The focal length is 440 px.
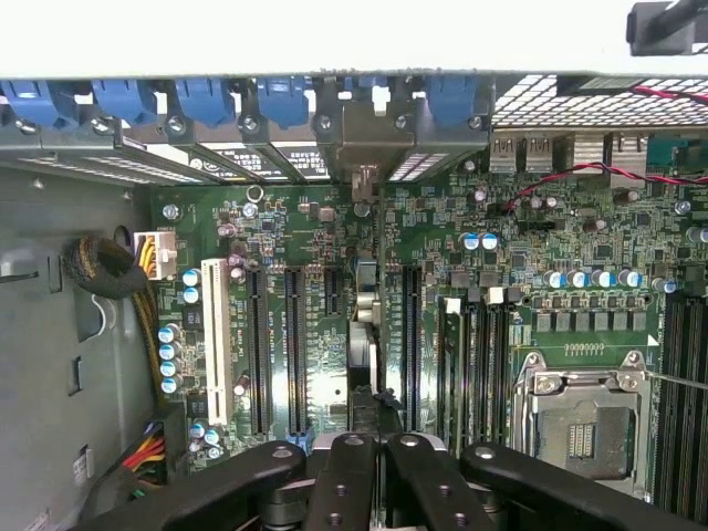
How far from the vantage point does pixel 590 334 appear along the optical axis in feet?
0.77

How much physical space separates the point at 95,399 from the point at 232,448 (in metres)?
0.08

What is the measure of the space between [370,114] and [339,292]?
12.4 cm

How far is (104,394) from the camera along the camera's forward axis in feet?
0.64

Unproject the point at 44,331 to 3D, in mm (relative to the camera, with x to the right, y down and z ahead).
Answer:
(-113, 22, 159)

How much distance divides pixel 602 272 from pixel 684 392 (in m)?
0.09

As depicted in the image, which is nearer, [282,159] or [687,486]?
[282,159]

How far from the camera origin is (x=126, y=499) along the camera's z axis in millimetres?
189

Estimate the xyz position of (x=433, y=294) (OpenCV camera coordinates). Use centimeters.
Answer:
(4.2, 1.3, 23.1)

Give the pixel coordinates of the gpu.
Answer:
[364, 333]

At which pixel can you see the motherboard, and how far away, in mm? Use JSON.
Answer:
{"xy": [311, 232], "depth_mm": 229}

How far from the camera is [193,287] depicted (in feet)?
0.74

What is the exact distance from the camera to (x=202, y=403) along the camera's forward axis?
0.23 m

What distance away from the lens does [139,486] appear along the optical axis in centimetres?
19.7

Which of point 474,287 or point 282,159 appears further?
point 474,287

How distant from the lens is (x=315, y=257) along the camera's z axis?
0.755 ft

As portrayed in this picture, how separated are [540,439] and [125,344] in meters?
0.22

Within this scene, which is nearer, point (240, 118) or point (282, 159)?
point (240, 118)

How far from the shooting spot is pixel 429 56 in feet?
0.25
